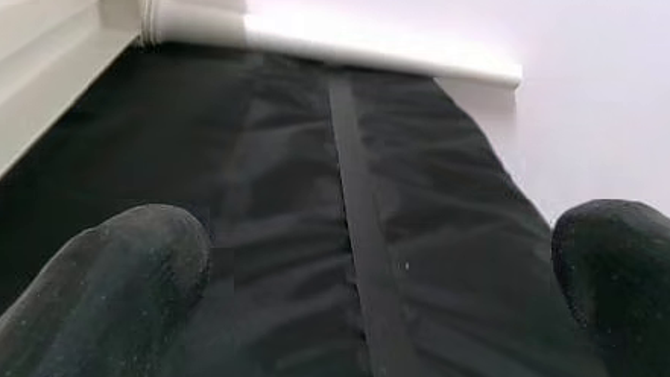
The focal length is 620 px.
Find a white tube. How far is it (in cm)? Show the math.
Position in the image: (167, 19)
Edges: (143, 18), (522, 78)
Apparent size = √((522 - 143)² + (78 - 18)²) = 384 px
Real size ≈ 33.5 cm
Depth = focal length × real size / apparent size = 620 × 33.5 / 384 = 54.1 cm
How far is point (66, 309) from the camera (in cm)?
6.4
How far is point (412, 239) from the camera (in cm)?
32.0
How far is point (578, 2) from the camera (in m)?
0.511
